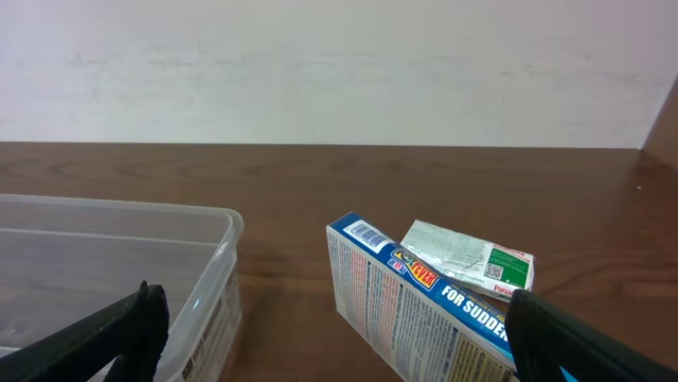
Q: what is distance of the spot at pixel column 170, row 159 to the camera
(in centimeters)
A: 56.4 cm
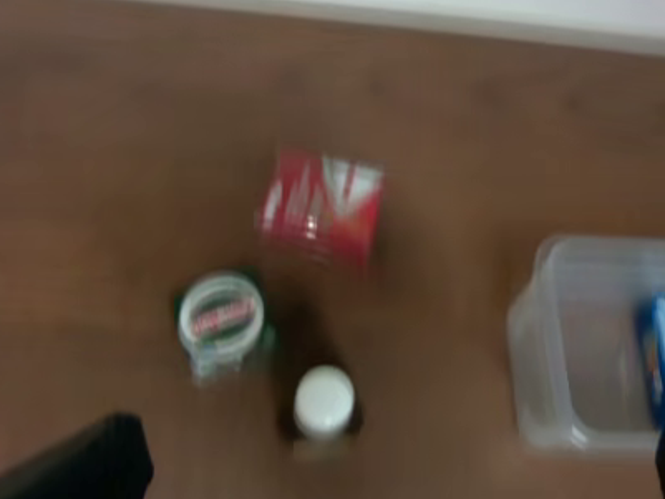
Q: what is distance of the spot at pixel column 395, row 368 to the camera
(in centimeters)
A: 39.8 cm
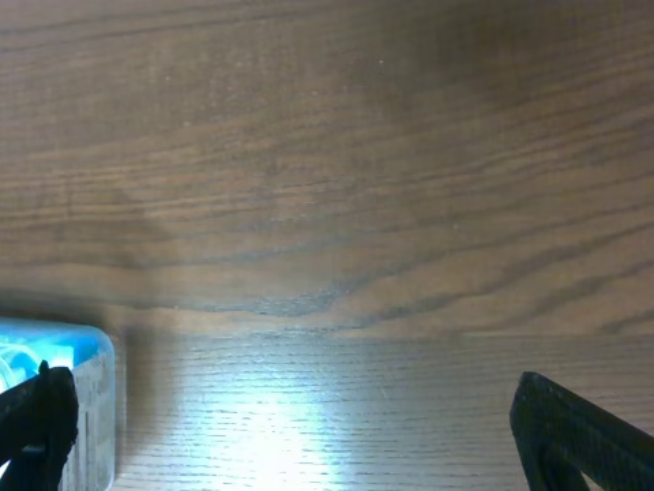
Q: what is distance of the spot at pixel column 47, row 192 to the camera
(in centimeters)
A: 28.4 cm
